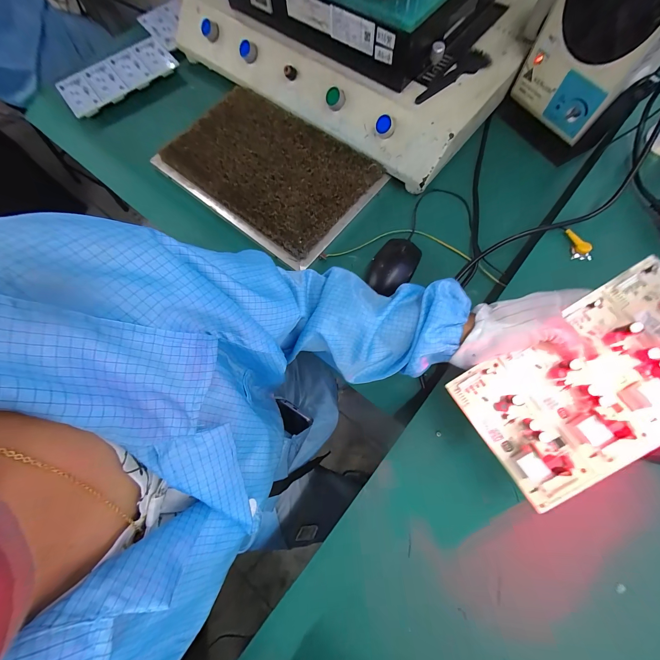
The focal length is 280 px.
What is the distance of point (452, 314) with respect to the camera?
0.262 meters

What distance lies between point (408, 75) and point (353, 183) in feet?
0.571

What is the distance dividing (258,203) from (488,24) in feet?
1.686

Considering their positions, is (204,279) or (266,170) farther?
(266,170)

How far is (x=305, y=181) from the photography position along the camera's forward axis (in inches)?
17.57

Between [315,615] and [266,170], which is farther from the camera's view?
[266,170]

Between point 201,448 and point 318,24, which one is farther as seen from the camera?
point 318,24

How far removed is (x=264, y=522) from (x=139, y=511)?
37.0cm

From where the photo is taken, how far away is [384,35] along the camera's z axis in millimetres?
383

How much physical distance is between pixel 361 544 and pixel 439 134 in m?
0.543

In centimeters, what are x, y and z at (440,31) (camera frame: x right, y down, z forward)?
(16.7, -44.9, 41.8)

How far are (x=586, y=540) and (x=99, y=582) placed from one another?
0.418m

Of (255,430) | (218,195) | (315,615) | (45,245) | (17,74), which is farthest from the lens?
(17,74)

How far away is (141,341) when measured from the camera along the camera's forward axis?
0.508 feet

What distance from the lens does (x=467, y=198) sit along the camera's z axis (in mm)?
462

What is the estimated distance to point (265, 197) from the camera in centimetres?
43.9

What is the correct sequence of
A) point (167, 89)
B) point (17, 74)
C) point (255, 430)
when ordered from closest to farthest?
point (255, 430)
point (167, 89)
point (17, 74)

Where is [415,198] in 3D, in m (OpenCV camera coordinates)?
(0.145, -0.223, 0.470)

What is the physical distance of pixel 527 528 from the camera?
0.988 feet

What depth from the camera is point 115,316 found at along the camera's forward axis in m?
0.146

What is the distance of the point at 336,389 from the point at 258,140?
1.649 feet

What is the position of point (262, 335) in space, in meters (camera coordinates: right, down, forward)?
(-0.055, 0.005, 0.227)

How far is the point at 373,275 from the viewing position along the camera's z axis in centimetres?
40.8
